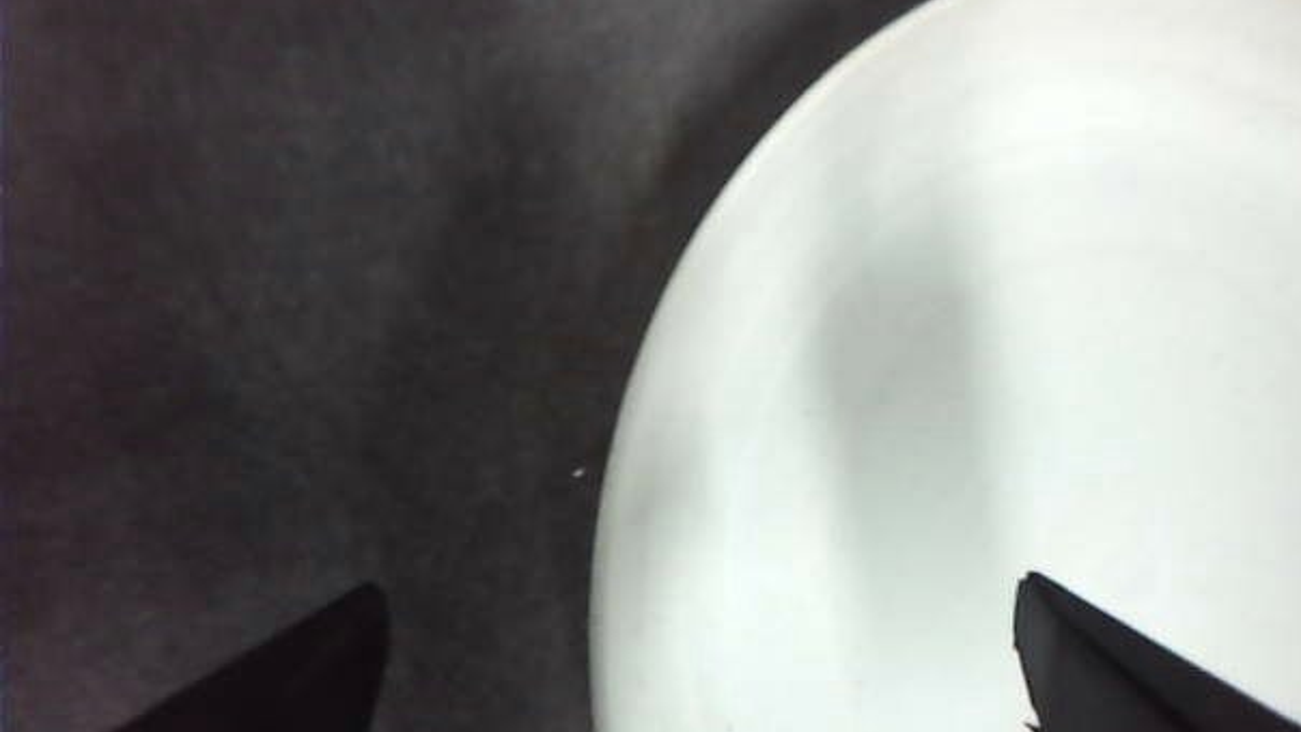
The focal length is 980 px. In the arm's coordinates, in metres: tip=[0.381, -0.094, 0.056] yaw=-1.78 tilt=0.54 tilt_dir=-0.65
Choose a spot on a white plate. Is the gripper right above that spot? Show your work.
White plate: pixel (1026, 304)
Going straight down, the gripper lands at: (685, 594)
Error right in the image: about 0.064 m
Error up in the image: about 0.047 m
Image right, in the arm's axes = (cos(yaw), sin(yaw)) = (cos(-1.78), sin(-1.78)) = (-0.208, -0.978)
Image up, in the arm's axes = (-sin(yaw), cos(yaw)) = (0.978, -0.208)
Move = error right * image right + error up * image up = 0.064 * (-0.208, -0.978) + 0.047 * (0.978, -0.208) = (0.033, -0.072) m
Target = tip + move = (0.381, -0.094) + (0.033, -0.072) = (0.414, -0.166) m
Distance to move = sqrt(0.033^2 + (-0.072)^2) = 0.079 m
Lined up (within 0.02 m)? 0.079 >= 0.02, so no
